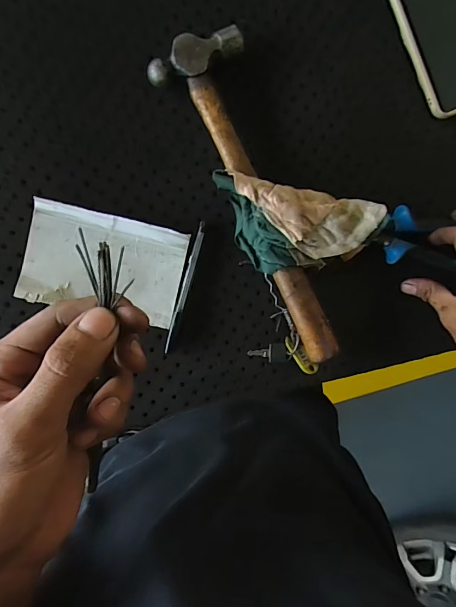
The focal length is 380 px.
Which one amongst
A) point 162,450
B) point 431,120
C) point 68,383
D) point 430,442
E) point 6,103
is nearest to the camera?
point 68,383

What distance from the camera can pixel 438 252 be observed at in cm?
41.6

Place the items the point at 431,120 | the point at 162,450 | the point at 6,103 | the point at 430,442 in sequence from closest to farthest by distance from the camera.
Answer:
the point at 162,450 → the point at 6,103 → the point at 431,120 → the point at 430,442

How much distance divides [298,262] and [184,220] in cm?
12.4

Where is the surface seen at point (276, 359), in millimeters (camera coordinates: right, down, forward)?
(51, 60, 405)

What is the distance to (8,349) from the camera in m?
0.188

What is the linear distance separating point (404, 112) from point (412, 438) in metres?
1.477

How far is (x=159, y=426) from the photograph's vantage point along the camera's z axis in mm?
361

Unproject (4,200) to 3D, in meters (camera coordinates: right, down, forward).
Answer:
(-0.212, -0.097, 0.363)

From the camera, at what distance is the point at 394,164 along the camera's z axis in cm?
42.1

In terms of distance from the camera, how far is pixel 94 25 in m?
0.363

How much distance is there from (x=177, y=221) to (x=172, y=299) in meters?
0.080

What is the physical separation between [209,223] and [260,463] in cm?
23.5

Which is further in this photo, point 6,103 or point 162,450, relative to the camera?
point 6,103

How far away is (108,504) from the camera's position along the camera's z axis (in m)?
0.279

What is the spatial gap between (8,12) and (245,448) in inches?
17.52

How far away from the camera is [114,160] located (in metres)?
0.378

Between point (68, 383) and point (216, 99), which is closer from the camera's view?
point (68, 383)

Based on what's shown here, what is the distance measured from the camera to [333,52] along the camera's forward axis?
1.281 feet

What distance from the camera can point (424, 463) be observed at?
1.515 meters

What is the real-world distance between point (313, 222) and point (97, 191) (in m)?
0.210

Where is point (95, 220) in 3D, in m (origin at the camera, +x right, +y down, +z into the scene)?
(-0.130, -0.081, 0.374)

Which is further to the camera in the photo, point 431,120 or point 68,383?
point 431,120
